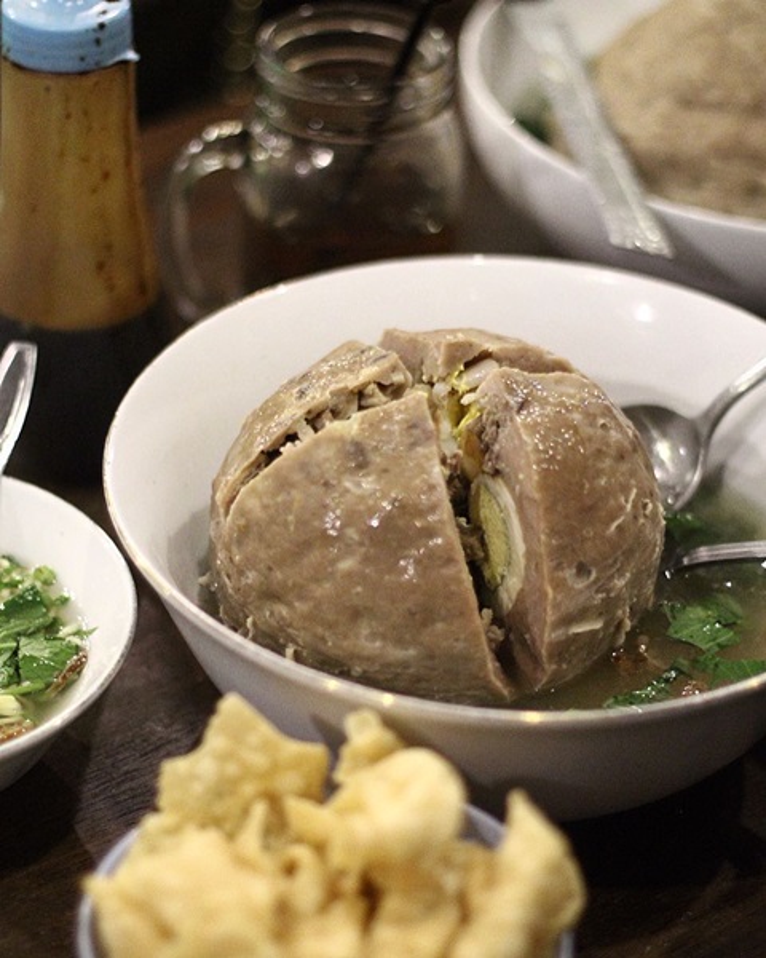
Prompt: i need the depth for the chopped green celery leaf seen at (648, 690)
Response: 21.3 inches

